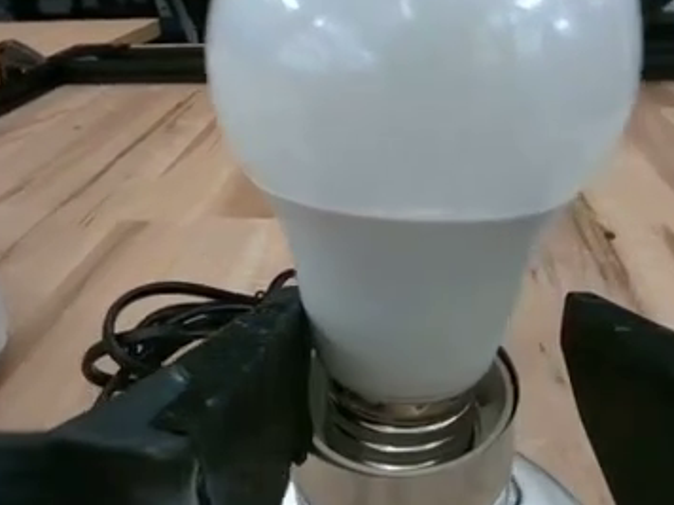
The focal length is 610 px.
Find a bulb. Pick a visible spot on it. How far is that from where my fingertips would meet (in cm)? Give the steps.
Where the fingertips would meet: pixel (420, 315), depth: about 11.0 cm
Bulb: pixel (423, 25), depth: about 6.0 cm
Forward = object depth - fingertip depth = 6.0 - 11.0 = -5.0 cm
Right of the fingertips: about -0.4 cm
Down from the fingertips: about -3.7 cm
Distance = sqrt(forward^2 + right^2 + down^2) = sqrt((-5.0)^2 + (-0.4)^2 + (-3.7)^2) = 6.2 cm
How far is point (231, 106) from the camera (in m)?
0.072
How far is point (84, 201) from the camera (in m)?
0.355
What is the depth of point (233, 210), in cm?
33.6
